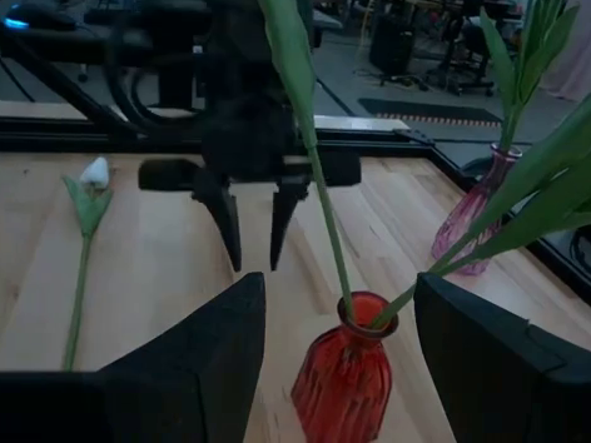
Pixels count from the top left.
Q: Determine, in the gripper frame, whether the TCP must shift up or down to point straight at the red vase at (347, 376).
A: down
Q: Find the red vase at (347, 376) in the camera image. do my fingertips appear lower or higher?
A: higher
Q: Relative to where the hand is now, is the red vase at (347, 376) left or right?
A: right
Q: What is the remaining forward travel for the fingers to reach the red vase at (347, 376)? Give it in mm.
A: 93
